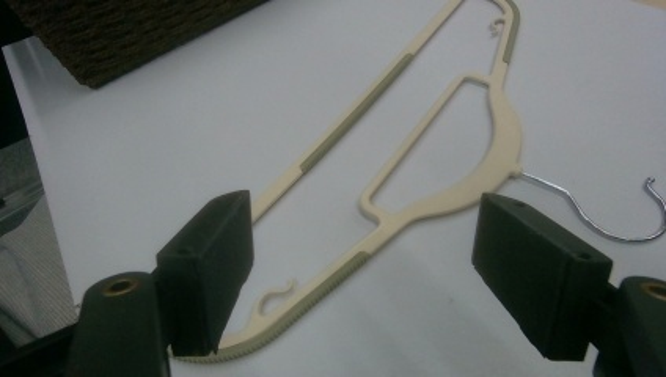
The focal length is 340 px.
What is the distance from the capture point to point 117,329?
0.054 meters

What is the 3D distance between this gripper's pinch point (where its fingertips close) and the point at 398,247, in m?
0.096

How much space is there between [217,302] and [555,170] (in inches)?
8.71

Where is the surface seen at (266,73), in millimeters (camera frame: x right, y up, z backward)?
(-60, 108, -314)

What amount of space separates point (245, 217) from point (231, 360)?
11.7 centimetres

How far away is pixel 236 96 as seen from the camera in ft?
0.984

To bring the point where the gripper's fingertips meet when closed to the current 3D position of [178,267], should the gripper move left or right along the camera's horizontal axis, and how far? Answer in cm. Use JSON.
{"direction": "left", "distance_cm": 3.9}

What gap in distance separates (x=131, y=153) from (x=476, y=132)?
0.882ft

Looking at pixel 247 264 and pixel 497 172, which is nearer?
pixel 247 264

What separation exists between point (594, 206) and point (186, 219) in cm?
25.5

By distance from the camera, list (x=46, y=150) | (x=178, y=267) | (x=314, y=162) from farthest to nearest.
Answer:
(x=46, y=150) → (x=314, y=162) → (x=178, y=267)

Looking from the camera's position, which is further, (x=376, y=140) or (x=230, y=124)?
(x=230, y=124)

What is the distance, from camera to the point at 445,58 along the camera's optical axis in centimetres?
29.2

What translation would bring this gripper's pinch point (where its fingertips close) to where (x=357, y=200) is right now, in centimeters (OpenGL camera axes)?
(0.8, 0.1, -11.0)

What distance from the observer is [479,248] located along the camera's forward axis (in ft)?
0.317

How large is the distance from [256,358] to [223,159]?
145 millimetres

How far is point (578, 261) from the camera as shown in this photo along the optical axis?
0.066m

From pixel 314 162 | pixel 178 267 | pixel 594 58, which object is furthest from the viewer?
pixel 594 58

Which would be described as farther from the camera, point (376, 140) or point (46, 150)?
point (46, 150)

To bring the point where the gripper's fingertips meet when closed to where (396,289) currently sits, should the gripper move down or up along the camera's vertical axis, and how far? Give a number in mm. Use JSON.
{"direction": "down", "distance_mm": 46}

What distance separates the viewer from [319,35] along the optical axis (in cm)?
34.0

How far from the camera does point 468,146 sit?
0.769 feet

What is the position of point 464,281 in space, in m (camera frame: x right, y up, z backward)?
(0.071, -0.050, -0.183)

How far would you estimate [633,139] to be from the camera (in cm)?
22.0

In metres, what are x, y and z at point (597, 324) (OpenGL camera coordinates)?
(0.052, -0.027, -0.067)

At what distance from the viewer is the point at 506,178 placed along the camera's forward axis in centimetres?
21.4

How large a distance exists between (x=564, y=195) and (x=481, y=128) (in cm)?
7.0
